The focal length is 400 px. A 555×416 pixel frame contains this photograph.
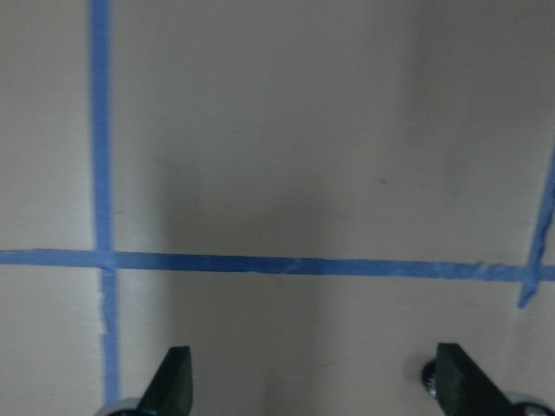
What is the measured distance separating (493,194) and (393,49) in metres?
0.10

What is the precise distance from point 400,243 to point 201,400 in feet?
0.51

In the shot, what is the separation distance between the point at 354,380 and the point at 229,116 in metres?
0.17

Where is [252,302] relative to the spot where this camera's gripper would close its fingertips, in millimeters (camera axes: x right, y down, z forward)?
(-28, -3, 74)

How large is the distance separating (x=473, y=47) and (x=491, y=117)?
0.121 feet

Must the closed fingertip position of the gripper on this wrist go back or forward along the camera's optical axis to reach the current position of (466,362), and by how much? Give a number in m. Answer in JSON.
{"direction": "back", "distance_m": 0.033}

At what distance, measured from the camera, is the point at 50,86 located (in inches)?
8.07

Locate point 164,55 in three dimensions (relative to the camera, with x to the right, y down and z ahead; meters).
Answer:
(-0.058, -0.078, 0.202)

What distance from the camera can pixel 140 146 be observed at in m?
0.21

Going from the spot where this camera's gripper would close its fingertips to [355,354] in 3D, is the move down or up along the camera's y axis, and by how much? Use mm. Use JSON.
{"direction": "down", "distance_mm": 30}

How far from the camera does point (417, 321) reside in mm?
238

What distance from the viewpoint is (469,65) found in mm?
205

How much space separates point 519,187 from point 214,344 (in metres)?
0.20

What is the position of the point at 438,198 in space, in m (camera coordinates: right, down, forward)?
(0.087, -0.006, 0.221)

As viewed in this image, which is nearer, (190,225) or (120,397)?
(190,225)

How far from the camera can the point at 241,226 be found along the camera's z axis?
224 mm

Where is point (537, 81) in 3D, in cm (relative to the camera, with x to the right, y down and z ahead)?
(13.3, -6.6, 20.7)

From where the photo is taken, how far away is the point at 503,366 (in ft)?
0.81

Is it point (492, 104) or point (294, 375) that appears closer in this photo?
point (492, 104)

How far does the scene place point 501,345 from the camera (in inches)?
9.57

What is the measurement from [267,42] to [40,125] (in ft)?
0.41

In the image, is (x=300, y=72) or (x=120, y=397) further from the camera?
(x=120, y=397)

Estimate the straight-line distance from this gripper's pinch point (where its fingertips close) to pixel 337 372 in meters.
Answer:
0.10

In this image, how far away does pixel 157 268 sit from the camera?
0.751 ft

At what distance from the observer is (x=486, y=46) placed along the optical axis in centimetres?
20.3
